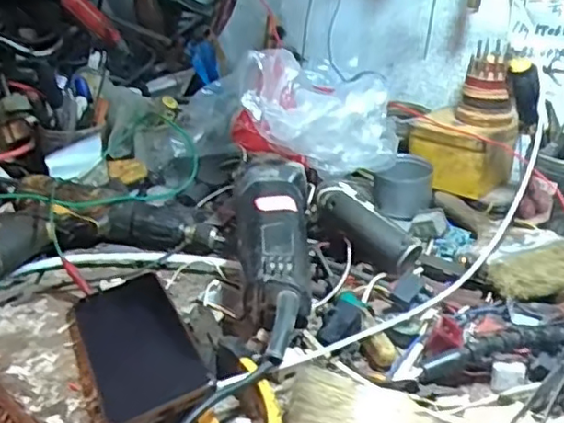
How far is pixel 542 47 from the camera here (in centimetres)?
69.0

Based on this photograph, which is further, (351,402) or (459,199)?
(459,199)

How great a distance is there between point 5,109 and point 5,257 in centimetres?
28.2

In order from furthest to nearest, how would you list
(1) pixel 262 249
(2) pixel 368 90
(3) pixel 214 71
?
(3) pixel 214 71, (2) pixel 368 90, (1) pixel 262 249

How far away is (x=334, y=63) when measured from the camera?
31.99 inches

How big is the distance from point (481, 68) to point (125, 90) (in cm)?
40.5

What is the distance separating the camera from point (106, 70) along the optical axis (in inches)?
34.20

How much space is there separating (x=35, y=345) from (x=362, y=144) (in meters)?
0.365

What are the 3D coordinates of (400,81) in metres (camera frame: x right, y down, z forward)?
(0.153, -0.168, 0.827)

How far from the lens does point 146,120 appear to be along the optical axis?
0.748m

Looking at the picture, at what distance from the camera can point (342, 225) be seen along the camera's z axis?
603 millimetres

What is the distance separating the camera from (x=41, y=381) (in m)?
0.460

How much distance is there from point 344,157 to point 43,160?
34.8cm

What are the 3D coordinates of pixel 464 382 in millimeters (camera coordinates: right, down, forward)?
(135, 126, 476)

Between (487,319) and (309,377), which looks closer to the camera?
(309,377)

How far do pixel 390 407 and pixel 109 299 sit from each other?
0.836ft

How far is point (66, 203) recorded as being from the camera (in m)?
0.616

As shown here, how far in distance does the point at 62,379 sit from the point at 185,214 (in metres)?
0.266

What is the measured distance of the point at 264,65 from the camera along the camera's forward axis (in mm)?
602

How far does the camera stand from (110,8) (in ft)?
2.943

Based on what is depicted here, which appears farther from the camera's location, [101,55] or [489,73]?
[101,55]

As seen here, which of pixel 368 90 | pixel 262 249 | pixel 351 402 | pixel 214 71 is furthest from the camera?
pixel 214 71

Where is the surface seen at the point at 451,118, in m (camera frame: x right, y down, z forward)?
(0.196, -0.108, 0.744)
